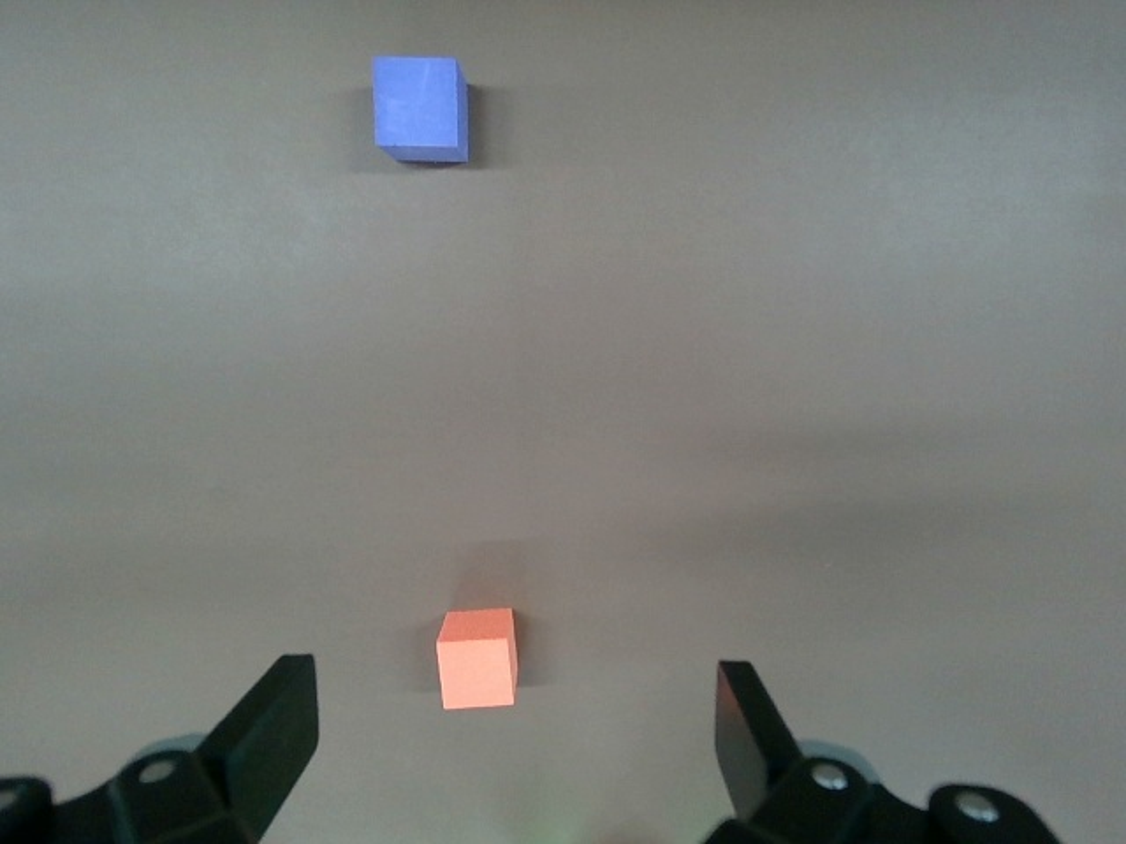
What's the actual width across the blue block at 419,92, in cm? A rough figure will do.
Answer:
7 centimeters.
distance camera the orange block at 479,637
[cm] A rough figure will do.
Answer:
58 centimeters.
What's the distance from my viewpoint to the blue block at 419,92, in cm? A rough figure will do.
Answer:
48 centimeters.
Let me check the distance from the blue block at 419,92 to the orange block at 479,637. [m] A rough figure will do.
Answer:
0.43 meters.
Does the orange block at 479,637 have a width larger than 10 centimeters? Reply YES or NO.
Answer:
NO.
